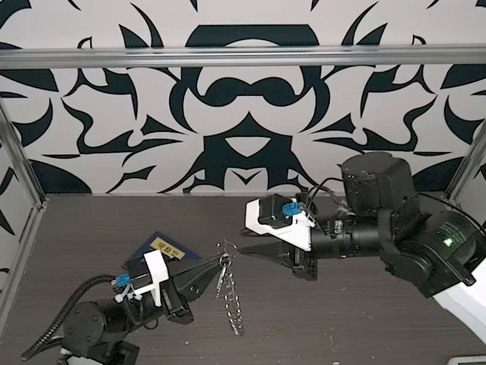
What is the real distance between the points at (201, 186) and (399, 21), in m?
0.621
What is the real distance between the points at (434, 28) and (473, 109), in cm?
25.4
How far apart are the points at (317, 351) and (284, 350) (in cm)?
7.0
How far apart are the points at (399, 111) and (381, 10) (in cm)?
26.6
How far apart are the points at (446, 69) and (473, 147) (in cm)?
24.6
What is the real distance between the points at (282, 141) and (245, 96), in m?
0.159
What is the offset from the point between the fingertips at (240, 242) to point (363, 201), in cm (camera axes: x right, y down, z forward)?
13.1, -4.5, -12.4
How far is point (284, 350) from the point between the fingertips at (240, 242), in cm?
42.9
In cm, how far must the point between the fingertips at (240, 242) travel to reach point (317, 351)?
44.7
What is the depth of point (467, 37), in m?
0.939
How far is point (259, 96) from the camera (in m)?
1.046
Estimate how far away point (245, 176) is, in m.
1.222
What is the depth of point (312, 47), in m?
0.944
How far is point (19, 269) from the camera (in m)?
1.125
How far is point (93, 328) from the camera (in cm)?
54.4
